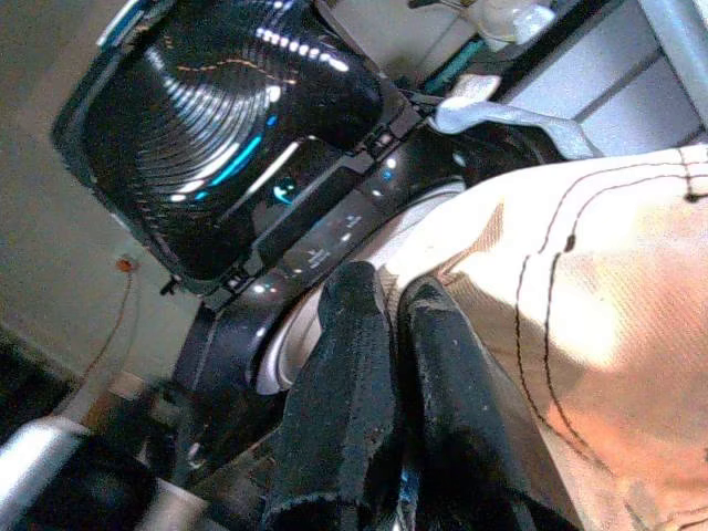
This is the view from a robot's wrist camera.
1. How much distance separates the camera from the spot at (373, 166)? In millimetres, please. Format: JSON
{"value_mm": 660}
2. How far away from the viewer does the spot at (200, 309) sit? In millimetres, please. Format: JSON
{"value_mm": 809}
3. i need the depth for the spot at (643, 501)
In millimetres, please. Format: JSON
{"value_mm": 99}
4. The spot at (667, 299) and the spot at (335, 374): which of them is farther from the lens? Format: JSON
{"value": "spot at (667, 299)"}
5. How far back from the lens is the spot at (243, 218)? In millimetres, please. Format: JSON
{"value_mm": 701}
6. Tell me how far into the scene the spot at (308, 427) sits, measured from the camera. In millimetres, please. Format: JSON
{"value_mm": 58}
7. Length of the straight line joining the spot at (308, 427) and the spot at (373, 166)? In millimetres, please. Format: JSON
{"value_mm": 623}
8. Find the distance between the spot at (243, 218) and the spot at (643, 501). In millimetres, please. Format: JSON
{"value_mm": 657}
